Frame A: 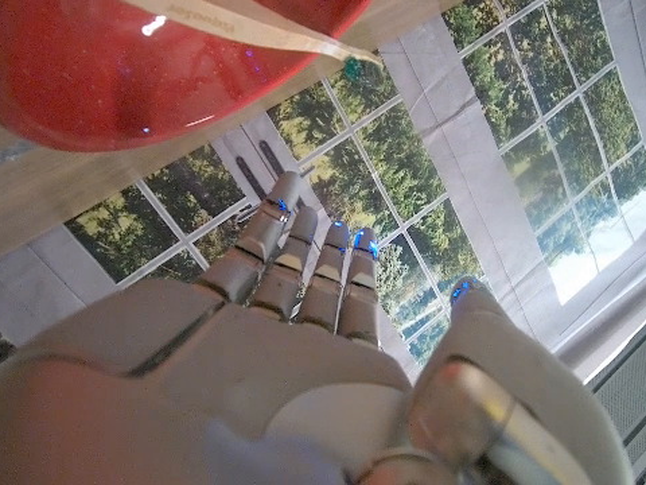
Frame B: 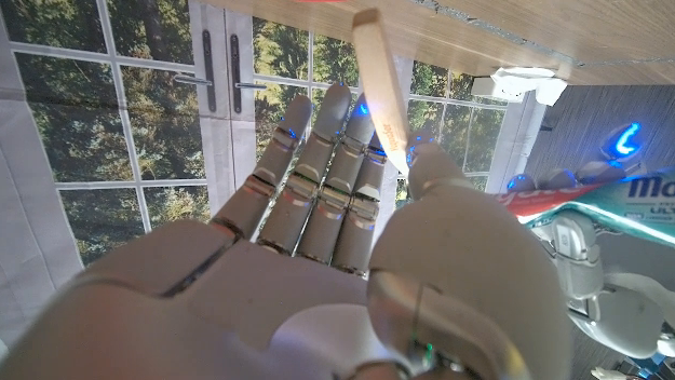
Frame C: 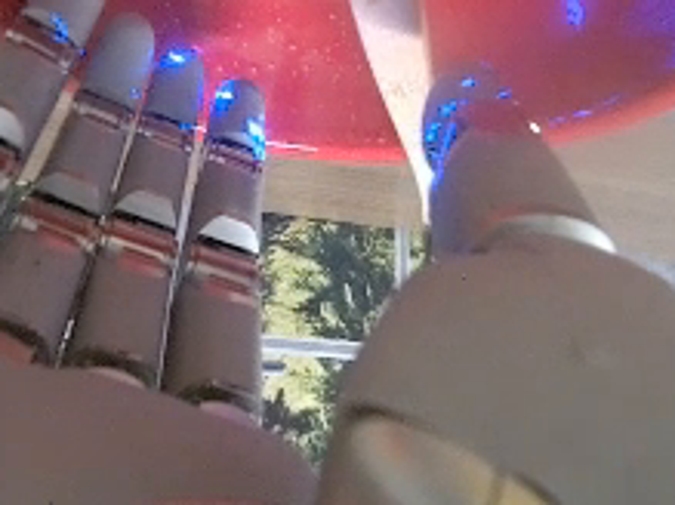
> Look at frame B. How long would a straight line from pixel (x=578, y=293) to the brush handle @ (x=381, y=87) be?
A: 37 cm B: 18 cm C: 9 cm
B
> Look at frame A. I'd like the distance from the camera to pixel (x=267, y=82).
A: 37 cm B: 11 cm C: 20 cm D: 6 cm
C
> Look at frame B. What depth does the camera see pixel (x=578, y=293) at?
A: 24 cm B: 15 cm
B
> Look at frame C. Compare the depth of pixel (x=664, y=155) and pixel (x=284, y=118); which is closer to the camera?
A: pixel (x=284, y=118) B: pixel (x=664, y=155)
A
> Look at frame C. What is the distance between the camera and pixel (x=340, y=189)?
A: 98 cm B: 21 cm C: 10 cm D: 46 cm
D
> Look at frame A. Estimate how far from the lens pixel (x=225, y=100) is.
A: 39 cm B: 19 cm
B
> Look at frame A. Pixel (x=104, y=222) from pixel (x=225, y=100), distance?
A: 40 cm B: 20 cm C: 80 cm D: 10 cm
A
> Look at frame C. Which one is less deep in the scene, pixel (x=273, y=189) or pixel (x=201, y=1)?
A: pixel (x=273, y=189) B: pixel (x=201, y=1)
B
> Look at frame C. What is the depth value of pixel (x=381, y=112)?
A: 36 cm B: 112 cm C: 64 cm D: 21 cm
D
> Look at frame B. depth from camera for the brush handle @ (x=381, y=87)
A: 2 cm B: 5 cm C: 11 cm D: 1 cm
C
